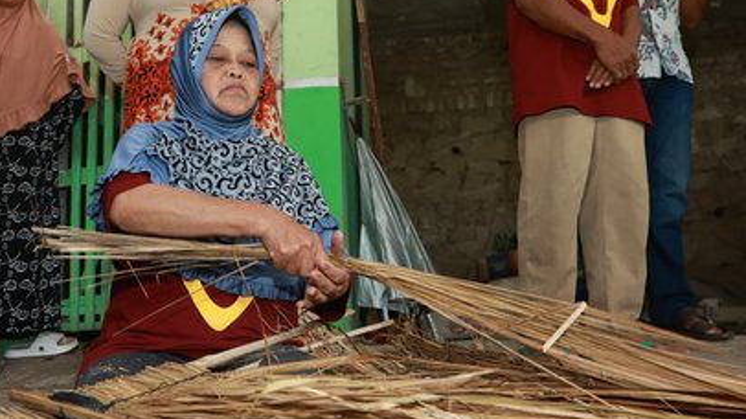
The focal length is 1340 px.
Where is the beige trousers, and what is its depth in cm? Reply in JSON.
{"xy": [585, 208], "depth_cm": 432.2}
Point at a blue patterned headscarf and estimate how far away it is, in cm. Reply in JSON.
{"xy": [221, 160], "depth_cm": 332.1}
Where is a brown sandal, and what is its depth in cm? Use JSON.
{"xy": [699, 326], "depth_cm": 458.6}
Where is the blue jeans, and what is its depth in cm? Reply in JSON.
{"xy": [667, 193], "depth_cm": 470.4}
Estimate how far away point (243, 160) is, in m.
3.347
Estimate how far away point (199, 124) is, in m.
3.376
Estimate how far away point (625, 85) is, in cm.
423.8
